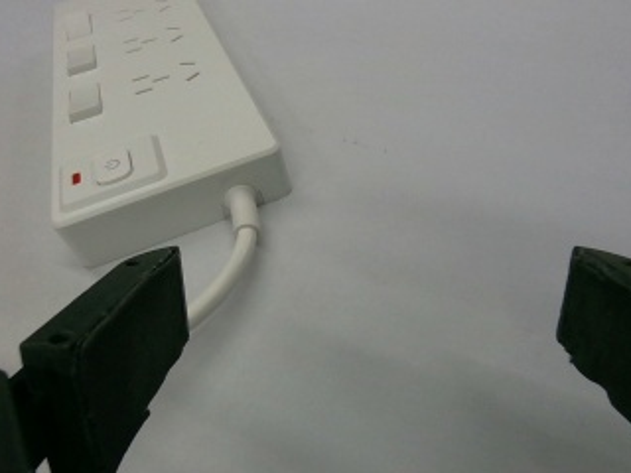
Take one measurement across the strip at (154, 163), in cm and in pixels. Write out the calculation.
True size ≈ 9.2 cm
Edges: (52, 163), (282, 163)
Size in pixels = 282 - 52 = 230 px
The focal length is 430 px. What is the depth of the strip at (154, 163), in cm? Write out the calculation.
Distance from the camera = focal length × true size / size in pixels = 430 × 9.2 / 230 = 17.2 cm
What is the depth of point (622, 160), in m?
0.173
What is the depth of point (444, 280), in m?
0.147
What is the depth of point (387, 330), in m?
0.138
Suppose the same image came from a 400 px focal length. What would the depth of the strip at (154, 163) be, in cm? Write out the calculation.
Distance from the camera = focal length × true size / size in pixels = 400 × 9.2 / 230 = 16.0 cm
